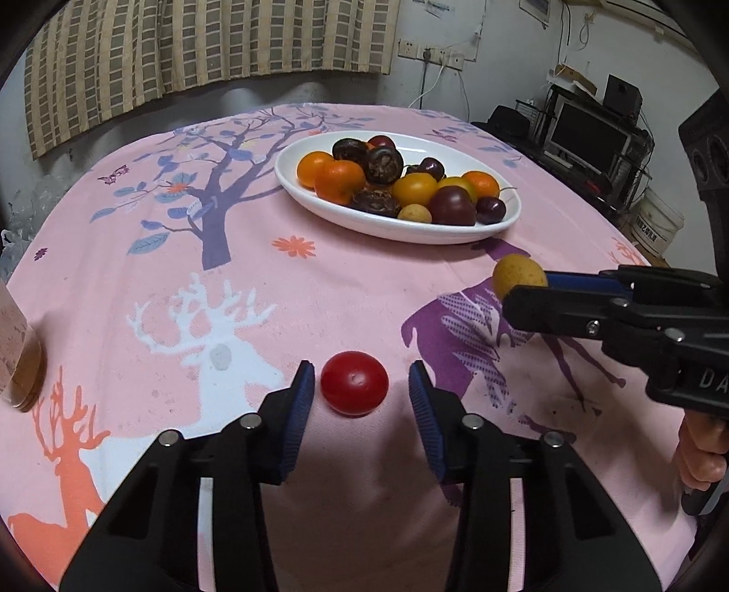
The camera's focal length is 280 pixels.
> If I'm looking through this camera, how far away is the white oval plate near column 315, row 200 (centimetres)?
18.9cm.
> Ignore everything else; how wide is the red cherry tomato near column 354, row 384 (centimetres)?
3.1cm.
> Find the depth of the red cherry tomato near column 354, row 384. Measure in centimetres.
11.7cm.
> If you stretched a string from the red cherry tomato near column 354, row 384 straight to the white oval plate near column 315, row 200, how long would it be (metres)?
0.132m.
